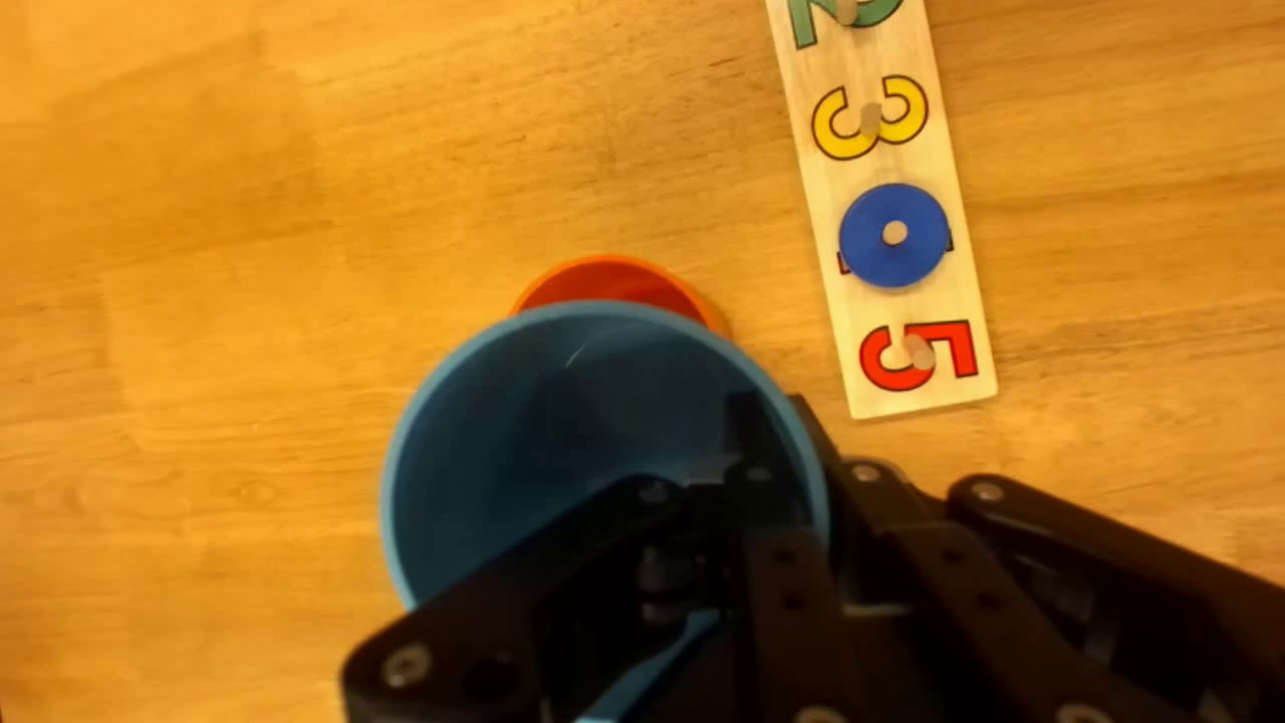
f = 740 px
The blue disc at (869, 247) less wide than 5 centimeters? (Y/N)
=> Y
